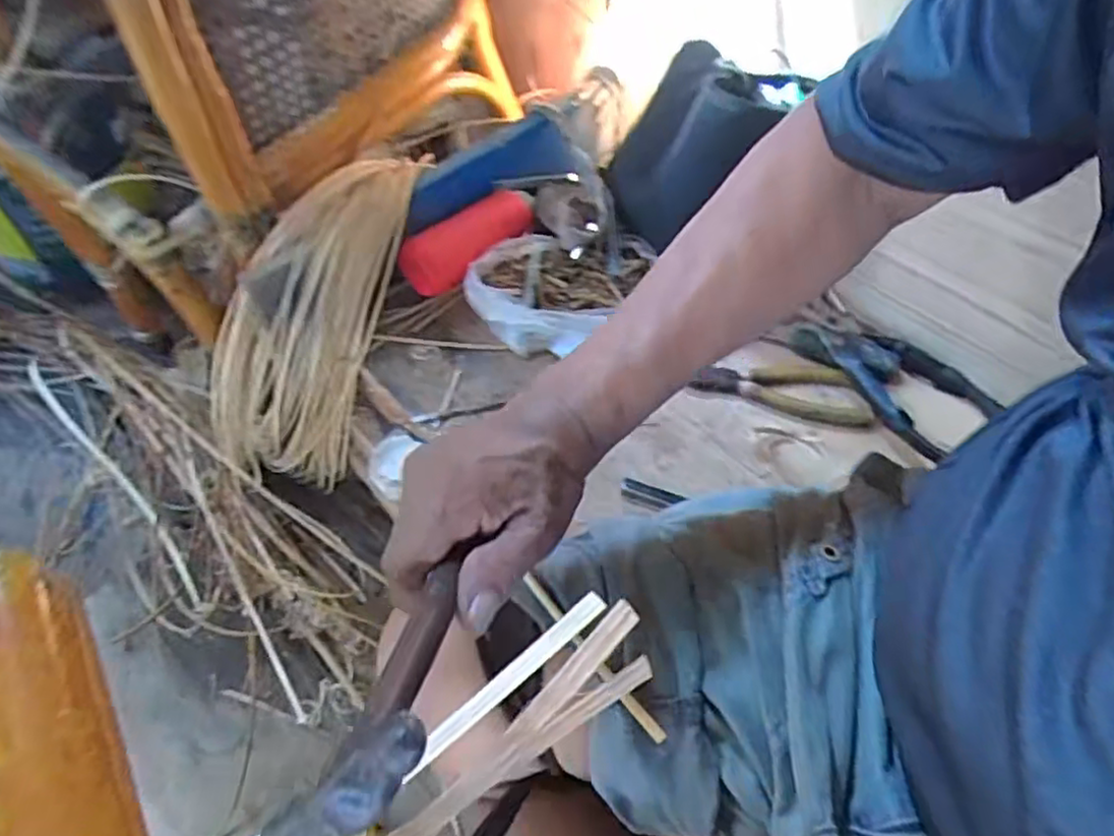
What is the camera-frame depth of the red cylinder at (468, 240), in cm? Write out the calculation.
Edges: (403, 276), (533, 211)
Real span across the view ≈ 13.9 cm
Apparent span = sqrt((533 - 403)^2 + (276 - 211)^2) = 145 px
Focal length ≈ 690 px
Depth = focal length * real span / apparent span = 690 * 13.9 / 145 = 66.1 cm
